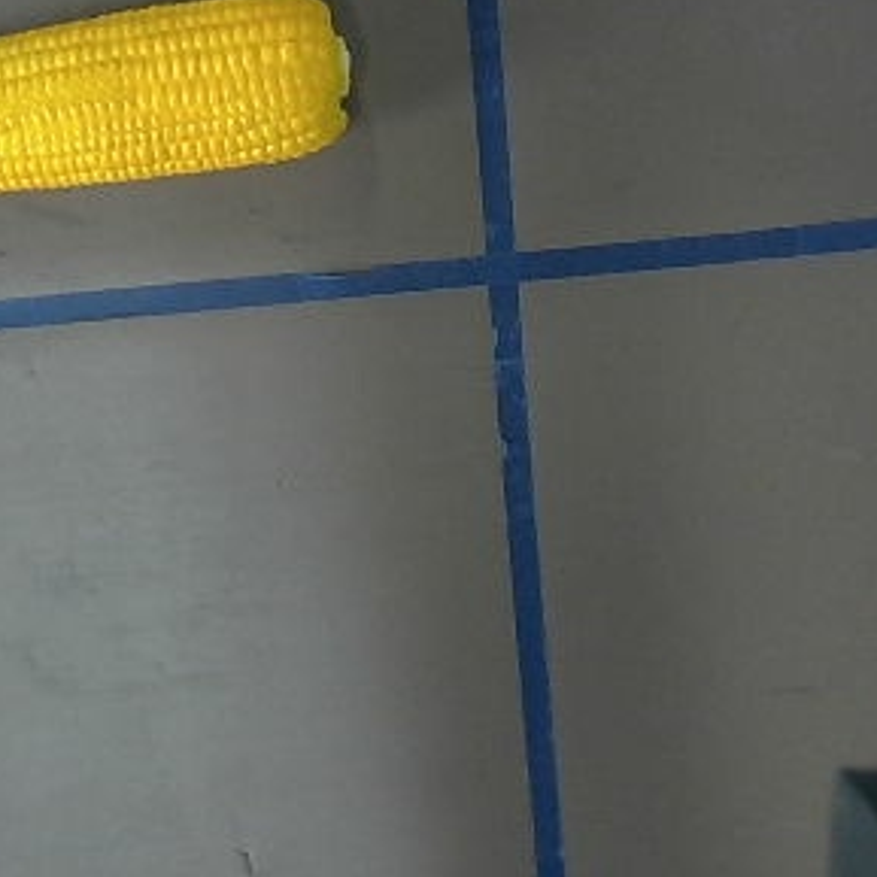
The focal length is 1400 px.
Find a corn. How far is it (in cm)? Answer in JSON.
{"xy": [207, 83], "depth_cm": 40.6}
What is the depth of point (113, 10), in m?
0.448
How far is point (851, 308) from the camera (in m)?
0.458
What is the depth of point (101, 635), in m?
0.465
